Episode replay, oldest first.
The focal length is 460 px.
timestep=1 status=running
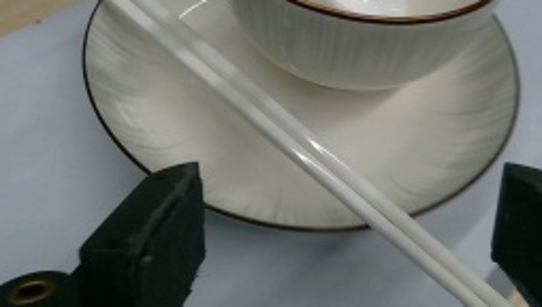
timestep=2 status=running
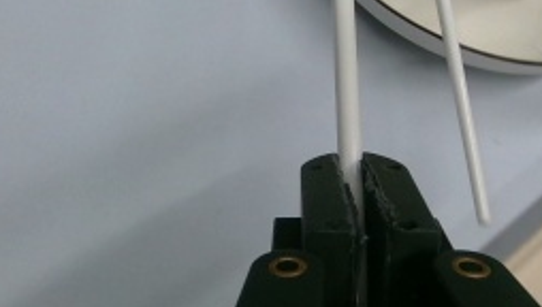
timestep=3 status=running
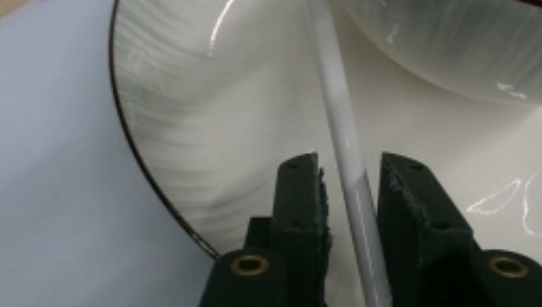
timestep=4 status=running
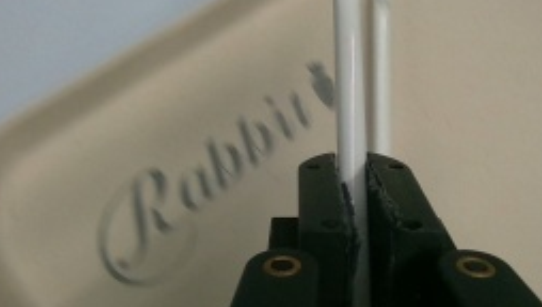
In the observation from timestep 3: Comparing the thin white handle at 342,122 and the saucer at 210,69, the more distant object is the saucer.
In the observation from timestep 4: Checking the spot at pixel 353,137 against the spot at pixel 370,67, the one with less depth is the spot at pixel 353,137.
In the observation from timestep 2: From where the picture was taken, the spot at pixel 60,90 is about 203 mm away.
